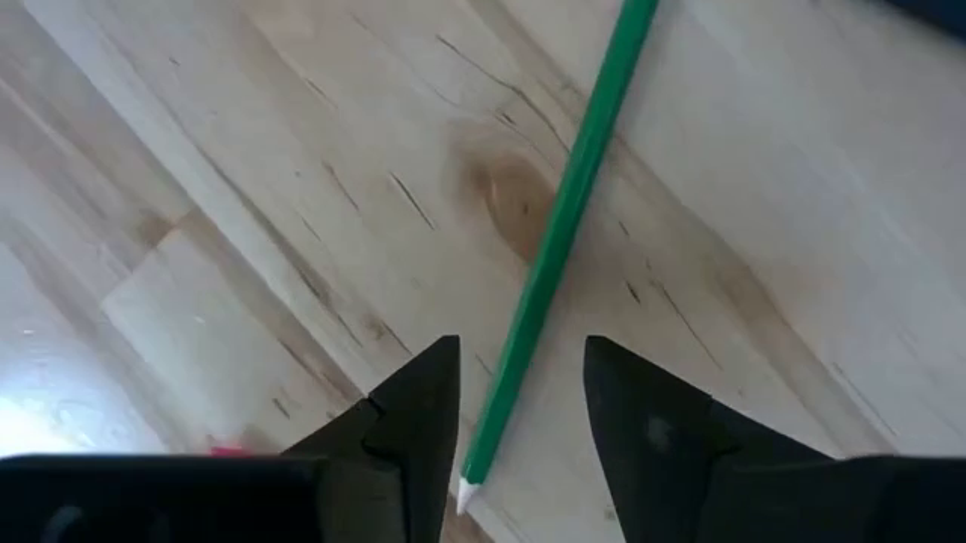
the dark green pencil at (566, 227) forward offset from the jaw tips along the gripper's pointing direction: 0.9 inches.
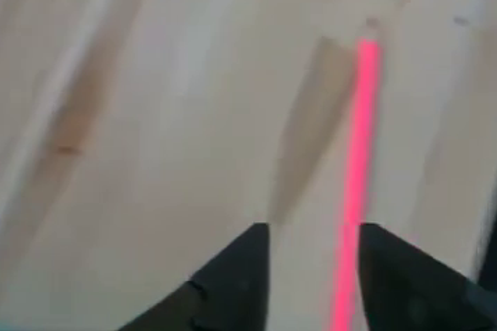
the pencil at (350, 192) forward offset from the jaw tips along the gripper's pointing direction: 4.5 inches.
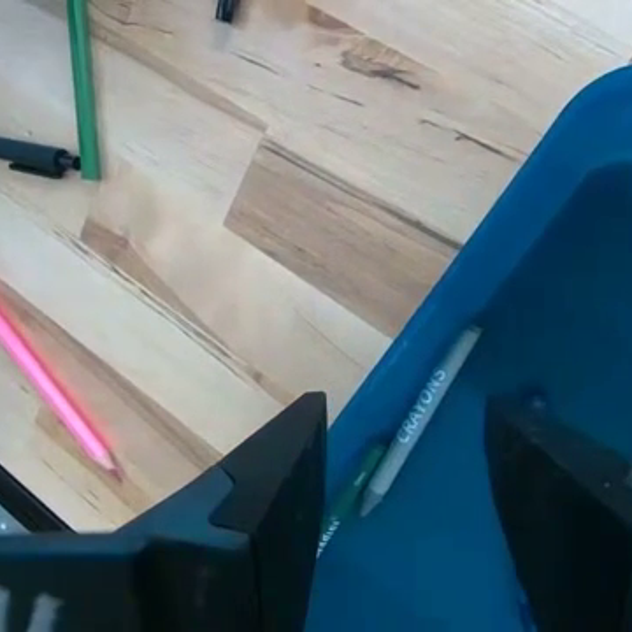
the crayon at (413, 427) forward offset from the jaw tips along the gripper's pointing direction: 3.3 inches.
